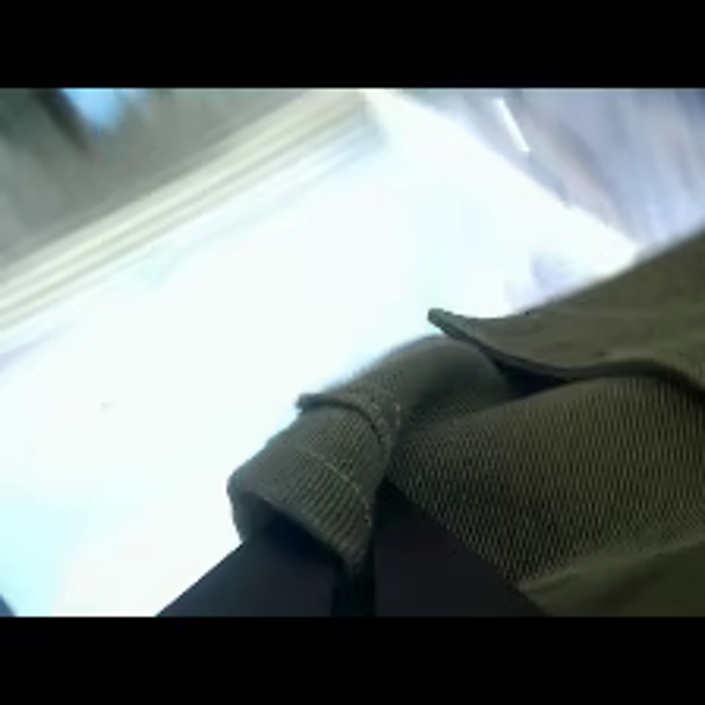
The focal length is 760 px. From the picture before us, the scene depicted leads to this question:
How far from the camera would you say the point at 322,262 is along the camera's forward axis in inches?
37.15

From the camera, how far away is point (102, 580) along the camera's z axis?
711 millimetres

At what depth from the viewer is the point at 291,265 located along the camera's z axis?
0.954 metres

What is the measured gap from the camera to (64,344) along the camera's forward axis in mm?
970

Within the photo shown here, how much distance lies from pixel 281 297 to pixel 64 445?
0.303m

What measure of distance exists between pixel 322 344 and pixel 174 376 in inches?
6.95

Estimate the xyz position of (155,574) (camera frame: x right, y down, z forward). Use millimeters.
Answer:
(-163, 198, 714)

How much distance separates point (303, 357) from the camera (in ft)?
2.751

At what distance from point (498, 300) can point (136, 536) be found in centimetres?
44.7

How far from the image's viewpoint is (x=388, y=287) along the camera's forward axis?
2.884 feet

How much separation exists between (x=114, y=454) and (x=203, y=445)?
0.335 ft

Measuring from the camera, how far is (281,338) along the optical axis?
0.868 meters

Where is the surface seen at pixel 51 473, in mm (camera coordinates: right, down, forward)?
(-299, 118, 818)

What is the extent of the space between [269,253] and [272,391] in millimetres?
241

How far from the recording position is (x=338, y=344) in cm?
84.0

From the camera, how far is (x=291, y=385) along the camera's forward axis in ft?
2.672

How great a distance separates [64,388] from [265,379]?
260 mm

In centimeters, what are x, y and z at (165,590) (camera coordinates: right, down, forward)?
(-14.9, 20.6, 69.1)
